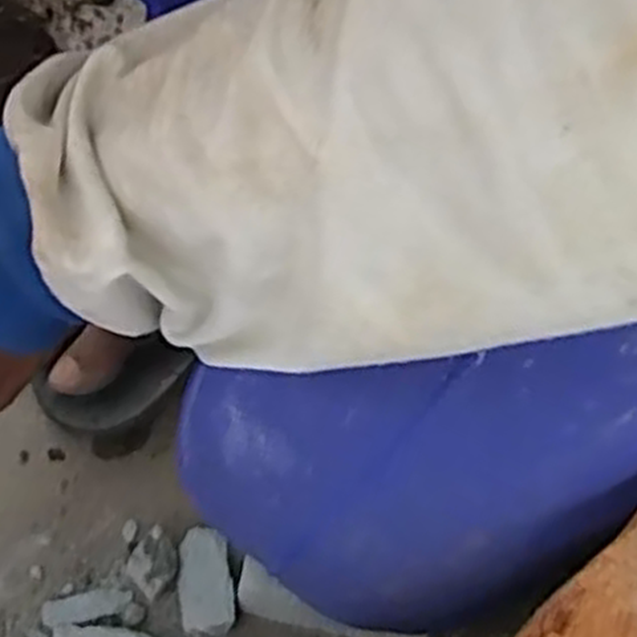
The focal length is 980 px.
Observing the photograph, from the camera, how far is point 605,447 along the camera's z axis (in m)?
0.258

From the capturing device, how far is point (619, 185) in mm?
182

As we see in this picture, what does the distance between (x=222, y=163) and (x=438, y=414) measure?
0.086 metres

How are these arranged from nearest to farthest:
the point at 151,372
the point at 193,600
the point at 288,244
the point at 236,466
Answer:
the point at 288,244, the point at 236,466, the point at 193,600, the point at 151,372

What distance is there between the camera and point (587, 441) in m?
0.257

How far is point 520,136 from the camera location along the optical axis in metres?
0.190

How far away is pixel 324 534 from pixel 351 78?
0.128 meters

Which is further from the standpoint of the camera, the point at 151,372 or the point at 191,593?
the point at 151,372

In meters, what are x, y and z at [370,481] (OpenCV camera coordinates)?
(0.014, 0.044, 0.266)

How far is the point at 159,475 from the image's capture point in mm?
536

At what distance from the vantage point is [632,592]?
0.239 metres

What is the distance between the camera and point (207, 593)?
0.487 m

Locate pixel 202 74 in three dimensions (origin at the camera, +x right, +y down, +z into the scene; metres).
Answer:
(-0.029, -0.060, 0.243)

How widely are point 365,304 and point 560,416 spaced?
6.4 centimetres

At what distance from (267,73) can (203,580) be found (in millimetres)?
327

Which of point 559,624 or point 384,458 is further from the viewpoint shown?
point 384,458

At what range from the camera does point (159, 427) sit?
0.550 metres

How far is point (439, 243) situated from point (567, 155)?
3.7cm

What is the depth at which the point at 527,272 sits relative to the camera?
0.200 meters

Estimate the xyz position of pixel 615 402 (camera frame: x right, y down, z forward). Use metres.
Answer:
(0.077, 0.022, 0.255)

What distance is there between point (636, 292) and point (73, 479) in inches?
16.04

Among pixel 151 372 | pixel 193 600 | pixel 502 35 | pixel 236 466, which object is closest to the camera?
pixel 502 35
